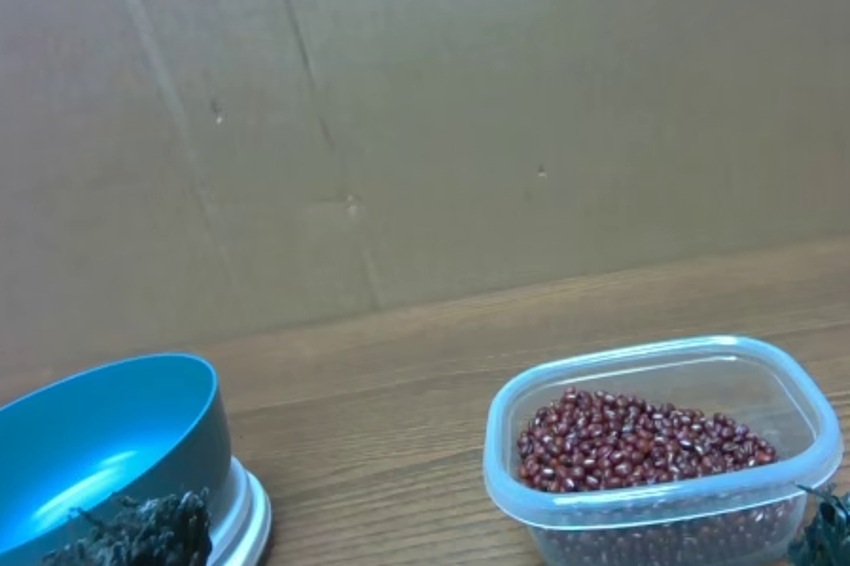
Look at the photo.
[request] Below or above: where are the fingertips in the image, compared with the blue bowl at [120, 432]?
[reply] below
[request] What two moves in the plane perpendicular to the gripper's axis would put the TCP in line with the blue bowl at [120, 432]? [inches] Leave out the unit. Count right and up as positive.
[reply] (-10.0, -6.6)
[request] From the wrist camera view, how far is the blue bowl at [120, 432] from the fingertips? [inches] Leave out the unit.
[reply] 15.4
